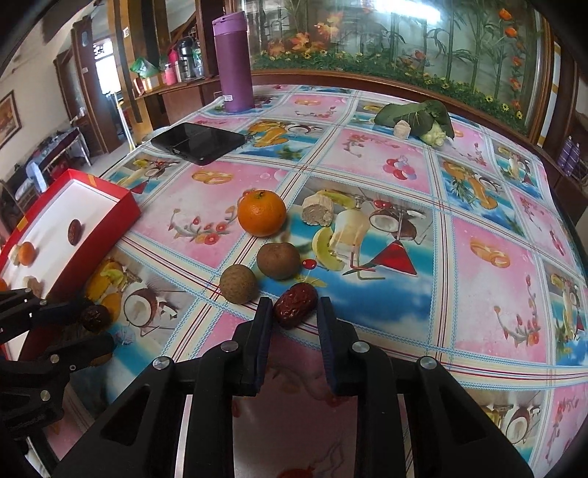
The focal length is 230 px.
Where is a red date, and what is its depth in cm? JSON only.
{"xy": [295, 303], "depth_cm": 11.8}
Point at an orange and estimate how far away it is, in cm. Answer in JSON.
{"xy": [262, 212], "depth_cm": 15.0}
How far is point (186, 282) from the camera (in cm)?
14.4
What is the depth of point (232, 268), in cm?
12.4
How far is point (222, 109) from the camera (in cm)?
40.7
